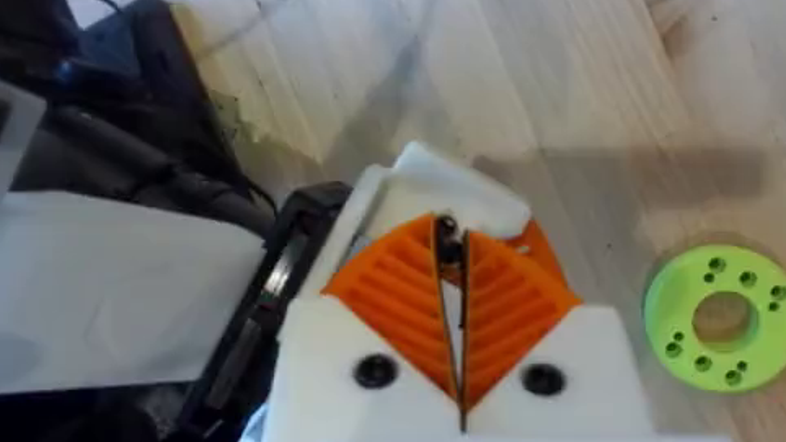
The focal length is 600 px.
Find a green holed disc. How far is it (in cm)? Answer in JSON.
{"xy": [721, 317], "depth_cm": 37.0}
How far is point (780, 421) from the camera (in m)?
0.374
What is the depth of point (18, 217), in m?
0.145
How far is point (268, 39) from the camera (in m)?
0.404
